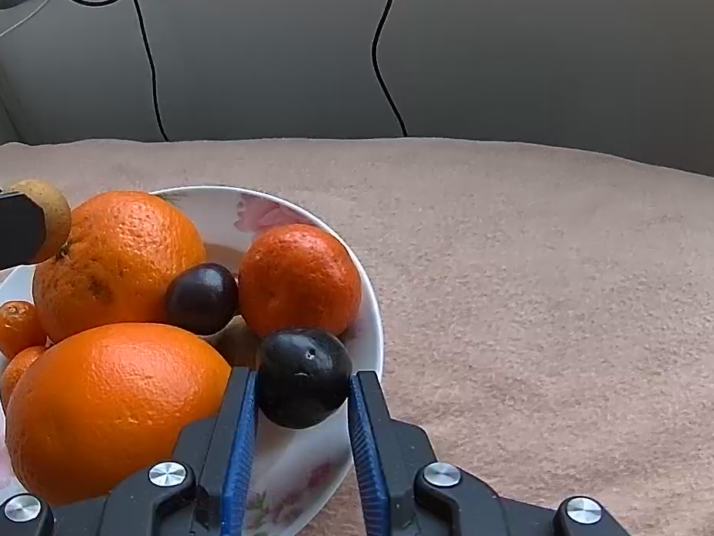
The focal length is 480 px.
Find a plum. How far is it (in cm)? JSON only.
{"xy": [302, 377], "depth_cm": 11.5}
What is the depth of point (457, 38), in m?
0.347
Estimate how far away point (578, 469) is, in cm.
13.5
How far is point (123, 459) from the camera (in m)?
0.106
